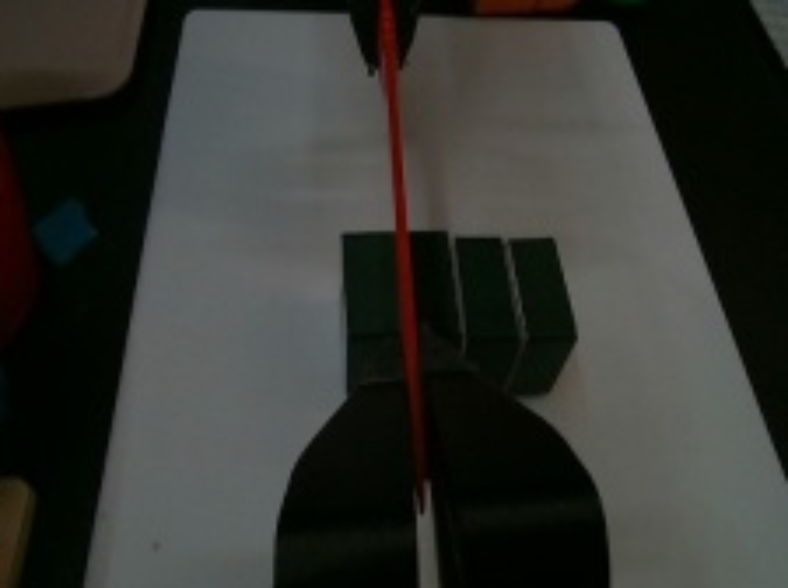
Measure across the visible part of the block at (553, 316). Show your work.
True span ≈ 2.0 cm
Edge pixels: (520, 316), (572, 316)
Span in pixels = 572 - 520 = 52 px
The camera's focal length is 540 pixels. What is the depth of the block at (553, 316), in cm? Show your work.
Distance from the camera = focal length × true span / span in pixels = 540 × 2.0 / 52 = 20.8 cm
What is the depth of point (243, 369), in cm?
22.8
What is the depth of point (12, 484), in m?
0.195
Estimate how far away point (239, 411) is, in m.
0.219
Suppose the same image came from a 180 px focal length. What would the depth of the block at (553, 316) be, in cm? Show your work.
Distance from the camera = focal length × true span / span in pixels = 180 × 2.0 / 52 = 6.9 cm
